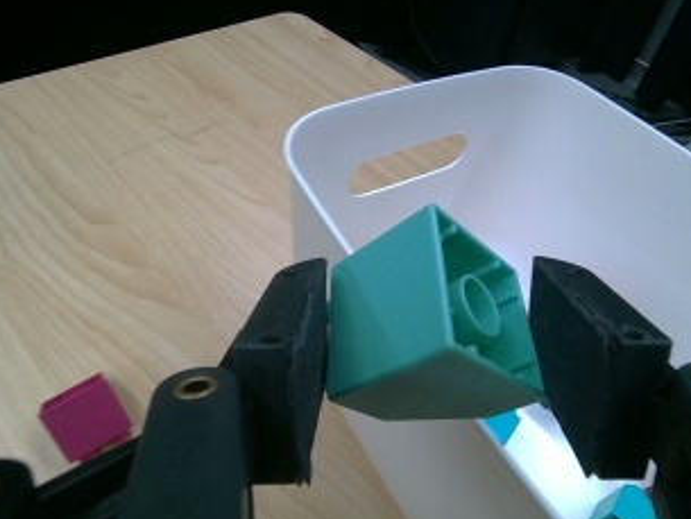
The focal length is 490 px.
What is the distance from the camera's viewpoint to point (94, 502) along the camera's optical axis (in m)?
0.063

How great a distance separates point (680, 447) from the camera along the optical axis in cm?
6.0

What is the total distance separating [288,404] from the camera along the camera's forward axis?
0.069 m

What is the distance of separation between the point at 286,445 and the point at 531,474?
9.41 inches

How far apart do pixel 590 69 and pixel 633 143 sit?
201.9 centimetres

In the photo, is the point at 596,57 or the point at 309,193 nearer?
the point at 309,193

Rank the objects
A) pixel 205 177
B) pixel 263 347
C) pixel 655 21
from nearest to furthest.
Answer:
pixel 263 347 < pixel 205 177 < pixel 655 21

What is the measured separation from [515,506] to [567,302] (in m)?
0.079

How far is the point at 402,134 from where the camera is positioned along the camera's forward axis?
10.11 inches

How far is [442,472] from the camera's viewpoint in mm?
166

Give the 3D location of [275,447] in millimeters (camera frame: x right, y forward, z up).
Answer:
(-10, 71, -27)

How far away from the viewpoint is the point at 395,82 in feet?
1.739

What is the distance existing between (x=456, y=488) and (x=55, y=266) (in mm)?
297

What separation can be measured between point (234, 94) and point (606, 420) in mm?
481

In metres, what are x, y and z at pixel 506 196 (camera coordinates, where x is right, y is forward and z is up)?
(0.106, 0.315, 0.042)

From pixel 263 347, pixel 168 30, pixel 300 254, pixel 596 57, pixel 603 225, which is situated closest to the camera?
pixel 263 347

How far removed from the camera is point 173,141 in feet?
1.423

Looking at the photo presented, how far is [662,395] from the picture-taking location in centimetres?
6.5

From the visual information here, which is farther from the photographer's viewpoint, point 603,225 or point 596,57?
point 596,57

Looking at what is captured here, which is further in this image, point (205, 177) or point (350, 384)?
point (205, 177)

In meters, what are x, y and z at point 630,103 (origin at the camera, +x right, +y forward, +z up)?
(1.108, 1.811, 0.608)

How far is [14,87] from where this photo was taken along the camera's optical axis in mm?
467

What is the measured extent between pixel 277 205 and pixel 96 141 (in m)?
0.166
